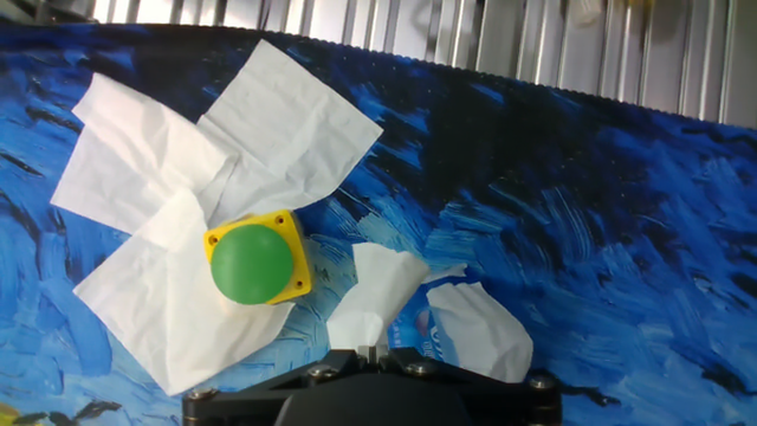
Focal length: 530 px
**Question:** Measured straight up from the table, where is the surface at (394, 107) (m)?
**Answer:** 0.000m.

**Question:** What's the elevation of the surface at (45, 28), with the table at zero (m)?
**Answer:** 0.017m.

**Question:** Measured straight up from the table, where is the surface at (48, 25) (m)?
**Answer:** 0.025m.

